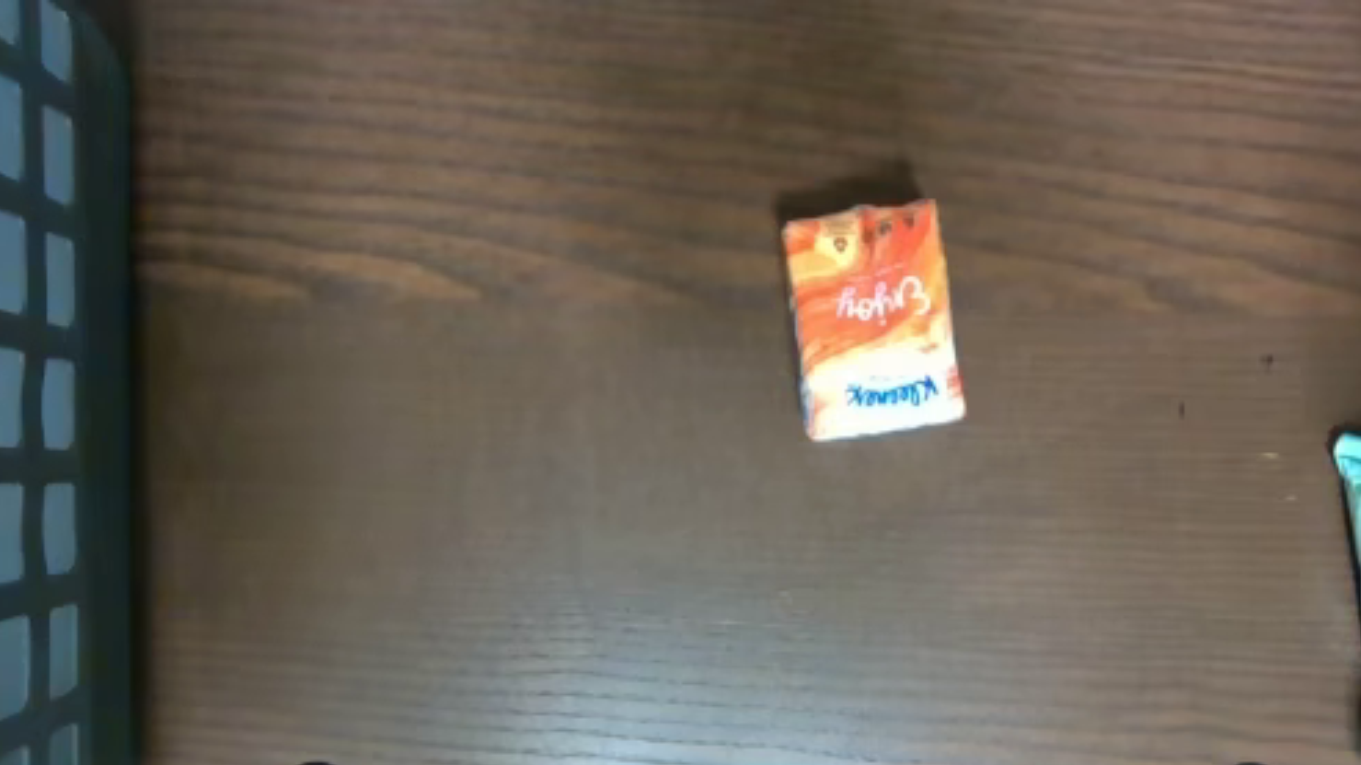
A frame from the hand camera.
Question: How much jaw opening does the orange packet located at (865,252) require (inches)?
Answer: Roughly 2.0in

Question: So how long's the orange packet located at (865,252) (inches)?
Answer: Roughly 2.9in

